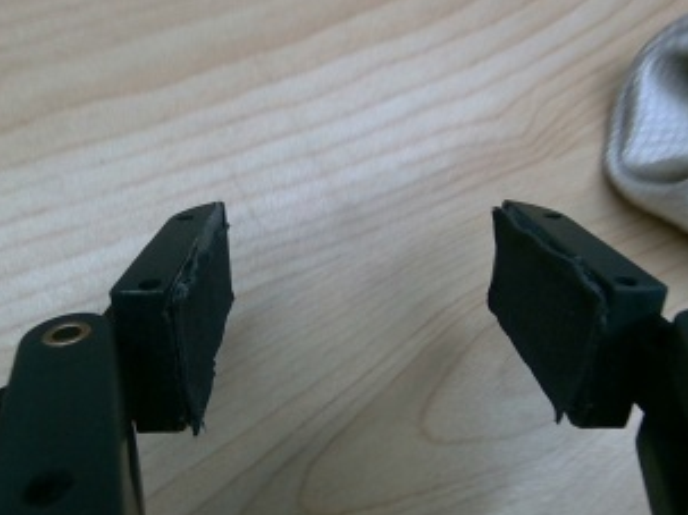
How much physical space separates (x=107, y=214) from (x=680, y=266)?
145mm

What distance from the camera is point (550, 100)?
0.147 meters

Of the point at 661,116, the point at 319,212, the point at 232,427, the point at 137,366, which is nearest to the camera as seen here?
the point at 137,366

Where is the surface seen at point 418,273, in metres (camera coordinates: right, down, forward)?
(0.018, 0.004, 0.121)

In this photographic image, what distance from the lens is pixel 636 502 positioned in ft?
0.346

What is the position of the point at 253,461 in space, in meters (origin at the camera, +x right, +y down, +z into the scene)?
(-0.019, 0.042, 0.100)

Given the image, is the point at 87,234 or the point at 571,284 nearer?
the point at 571,284

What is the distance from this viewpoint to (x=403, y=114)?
0.139m

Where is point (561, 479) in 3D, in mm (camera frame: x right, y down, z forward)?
(46, 47, 106)

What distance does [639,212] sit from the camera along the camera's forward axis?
13.5 cm

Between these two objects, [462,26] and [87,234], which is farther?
[462,26]

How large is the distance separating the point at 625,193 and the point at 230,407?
0.381ft

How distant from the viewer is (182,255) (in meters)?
0.078

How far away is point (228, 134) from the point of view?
5.12 inches

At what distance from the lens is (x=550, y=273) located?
82mm

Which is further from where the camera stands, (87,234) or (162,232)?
(87,234)

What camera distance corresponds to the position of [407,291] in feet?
0.388

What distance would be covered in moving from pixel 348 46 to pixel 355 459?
4.49 inches

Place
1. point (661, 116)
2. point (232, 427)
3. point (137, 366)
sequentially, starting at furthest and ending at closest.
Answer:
point (661, 116) > point (232, 427) > point (137, 366)

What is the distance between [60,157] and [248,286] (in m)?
0.060

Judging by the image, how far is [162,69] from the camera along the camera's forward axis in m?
0.136

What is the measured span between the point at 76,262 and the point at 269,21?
0.295 ft

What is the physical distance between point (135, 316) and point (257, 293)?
4.7cm
